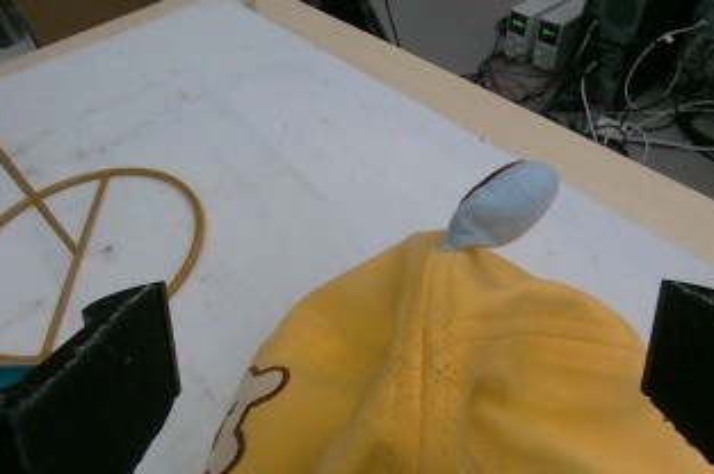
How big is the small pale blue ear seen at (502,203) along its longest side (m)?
Best guess, 0.035 m.
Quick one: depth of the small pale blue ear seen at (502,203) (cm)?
The camera is 12.8 cm from the small pale blue ear seen at (502,203).
